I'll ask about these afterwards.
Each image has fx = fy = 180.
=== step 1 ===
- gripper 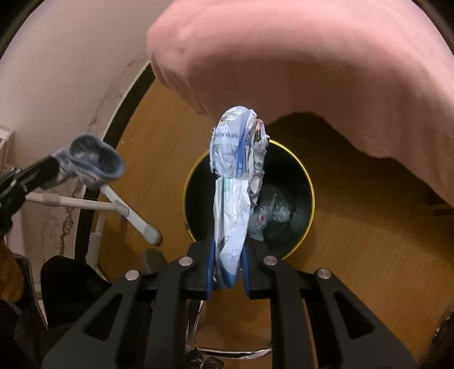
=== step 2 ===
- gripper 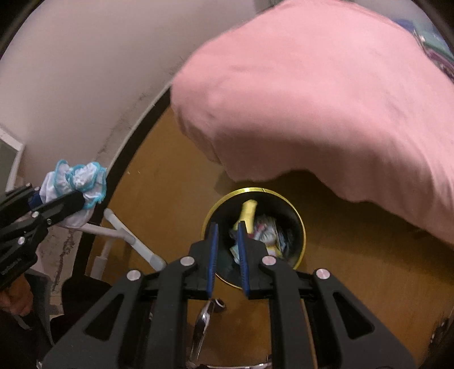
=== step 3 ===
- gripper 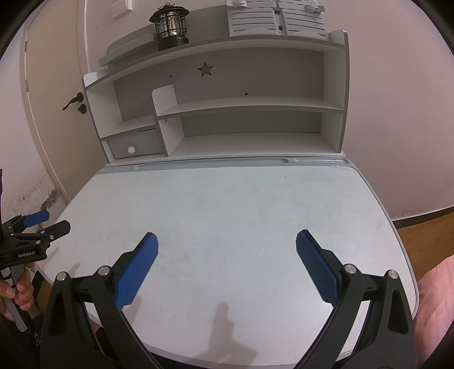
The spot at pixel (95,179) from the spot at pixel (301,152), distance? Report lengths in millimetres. 596 mm
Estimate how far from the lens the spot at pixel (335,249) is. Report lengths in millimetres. 195 mm
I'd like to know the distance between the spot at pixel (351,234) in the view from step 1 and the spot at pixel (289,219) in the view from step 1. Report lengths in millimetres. 221 mm
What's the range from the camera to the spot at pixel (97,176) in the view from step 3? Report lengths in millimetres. 440 mm
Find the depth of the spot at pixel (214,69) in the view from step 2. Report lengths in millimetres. 347 mm
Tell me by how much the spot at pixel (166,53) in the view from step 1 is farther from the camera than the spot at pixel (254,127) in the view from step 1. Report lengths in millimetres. 113 mm
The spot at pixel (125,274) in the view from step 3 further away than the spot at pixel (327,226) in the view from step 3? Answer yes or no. no
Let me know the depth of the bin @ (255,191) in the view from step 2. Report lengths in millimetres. 424 mm
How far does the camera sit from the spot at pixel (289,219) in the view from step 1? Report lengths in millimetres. 427 mm
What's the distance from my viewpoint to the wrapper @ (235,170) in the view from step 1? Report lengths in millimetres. 105 mm
